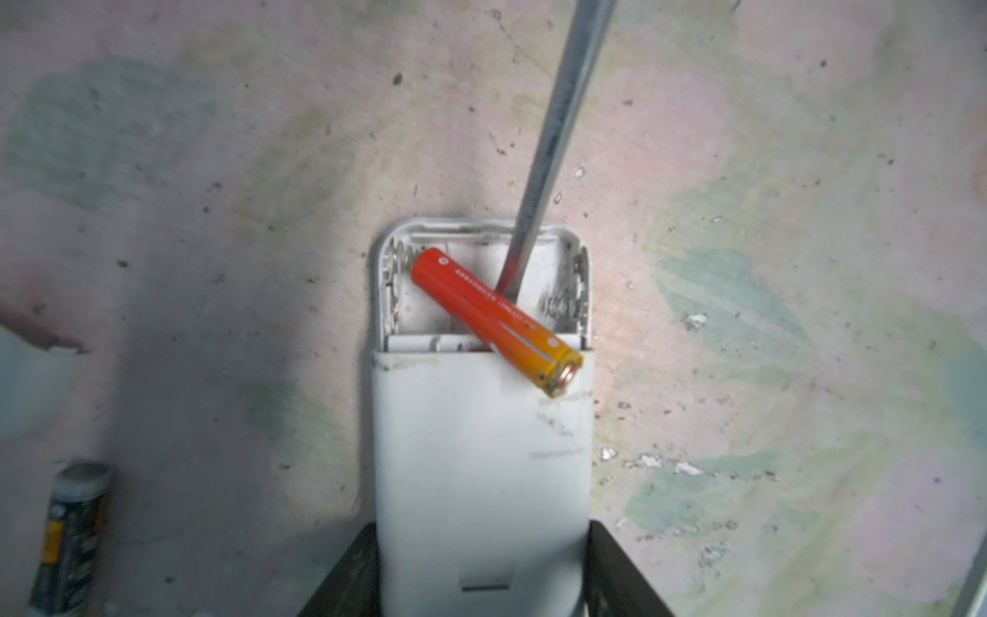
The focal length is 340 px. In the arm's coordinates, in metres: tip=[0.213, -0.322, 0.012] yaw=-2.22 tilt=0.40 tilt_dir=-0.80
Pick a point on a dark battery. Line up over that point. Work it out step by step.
Dark battery: pixel (77, 508)
Spot straight below the gripper: (477, 537)
Error right in the picture ≈ -0.097 m
Error up in the picture ≈ 0.014 m
Picture right, in the arm's axes = (cos(yaw), sin(yaw)) = (cos(-2.22), sin(-2.22)) = (-0.605, -0.797)
Picture up, in the arm's axes = (-sin(yaw), cos(yaw)) = (0.797, -0.605)
Move = error right * picture right + error up * picture up = -0.097 * (-0.605, -0.797) + 0.014 * (0.797, -0.605) = (0.070, 0.069) m
Goal = tip + move = (0.213, -0.322) + (0.070, 0.069) = (0.283, -0.253) m
Length of the move = sqrt(0.070^2 + 0.069^2) = 0.098 m
Lined up to begin with (within 0.02 m)? 0.098 >= 0.02, so no
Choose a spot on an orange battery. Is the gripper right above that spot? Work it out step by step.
Orange battery: pixel (550, 363)
Spot straight below the gripper: (477, 537)
Error right in the picture ≈ 0.014 m
Error up in the picture ≈ 0.047 m
Picture right, in the arm's axes = (cos(yaw), sin(yaw)) = (cos(-2.22), sin(-2.22)) = (-0.605, -0.797)
Picture up, in the arm's axes = (-sin(yaw), cos(yaw)) = (0.797, -0.605)
Move = error right * picture right + error up * picture up = 0.014 * (-0.605, -0.797) + 0.047 * (0.797, -0.605) = (0.029, -0.040) m
Goal = tip + move = (0.213, -0.322) + (0.029, -0.040) = (0.242, -0.362) m
Length of the move = sqrt(0.029^2 + (-0.040)^2) = 0.049 m
Lined up (within 0.02 m)? 0.049 >= 0.02, so no
